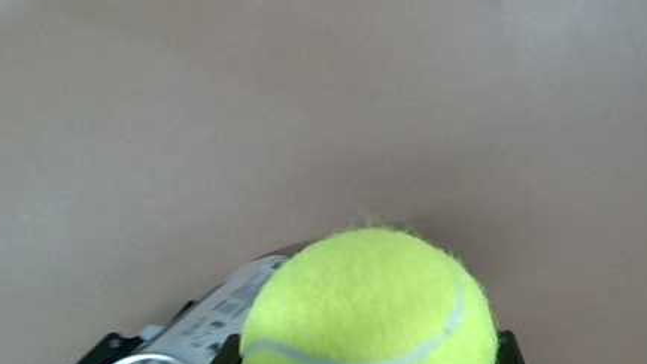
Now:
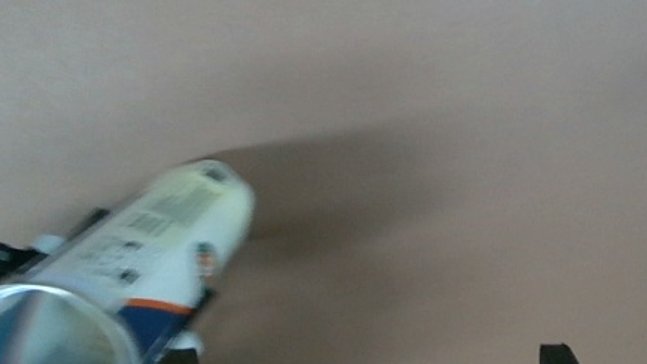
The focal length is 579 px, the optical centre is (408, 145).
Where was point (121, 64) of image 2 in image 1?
[203, 179]
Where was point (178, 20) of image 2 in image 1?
[247, 139]
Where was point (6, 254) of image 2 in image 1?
[119, 342]
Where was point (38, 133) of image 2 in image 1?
[138, 241]
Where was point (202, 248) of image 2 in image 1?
hidden
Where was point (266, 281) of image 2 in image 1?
hidden
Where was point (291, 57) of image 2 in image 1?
[340, 162]
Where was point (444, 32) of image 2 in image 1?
[468, 129]
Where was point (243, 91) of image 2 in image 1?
[303, 194]
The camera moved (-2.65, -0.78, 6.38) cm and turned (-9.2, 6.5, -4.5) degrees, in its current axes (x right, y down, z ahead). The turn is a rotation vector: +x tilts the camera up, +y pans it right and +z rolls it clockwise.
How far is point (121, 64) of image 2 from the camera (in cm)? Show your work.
Match in image 1: (203, 179)
Lens distortion: small
Corrected for the turn = (203, 179) rotated by (9.2, -6.5, 4.5) degrees = (126, 65)
Shift in x = 126 - 121 = 5 px, too small to triangulate
Estimated depth ≈ 41.1 cm
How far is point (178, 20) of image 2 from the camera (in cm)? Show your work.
Match in image 1: (247, 139)
Lens distortion: small
Corrected for the turn = (247, 139) rotated by (9.2, -6.5, 4.5) degrees = (175, 27)
Shift in y = 27 - 20 = 7 px, too small to triangulate
Estimated depth ≈ 40.4 cm
